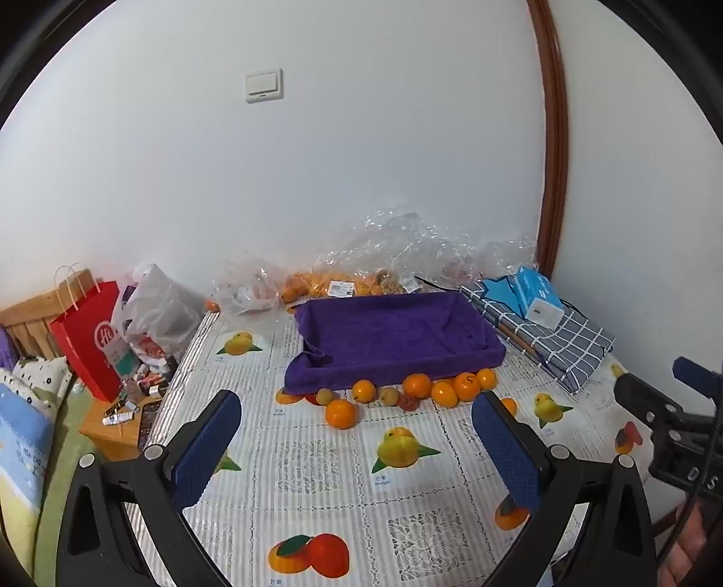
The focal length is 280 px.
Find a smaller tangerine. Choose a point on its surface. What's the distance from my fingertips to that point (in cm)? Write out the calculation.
Where the fingertips would meet: at (356, 385), depth ≈ 13.1 cm
Smaller tangerine: at (418, 386), depth ≈ 36.9 cm
Ahead = object depth - fingertip depth = 36.9 - 13.1 = 23.8 cm
Right of the fingertips ≈ 8.5 cm
Down from the fingertips ≈ 6.7 cm
Total distance = √(ahead² + right² + down²) = √(23.8² + 8.5² + 6.7²) = 26.1 cm
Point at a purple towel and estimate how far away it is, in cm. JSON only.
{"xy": [380, 339], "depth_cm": 49.9}
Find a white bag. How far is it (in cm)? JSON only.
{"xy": [159, 320], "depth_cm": 53.9}
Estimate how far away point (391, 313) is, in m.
0.569
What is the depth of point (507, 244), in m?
0.722
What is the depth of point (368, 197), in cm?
63.4
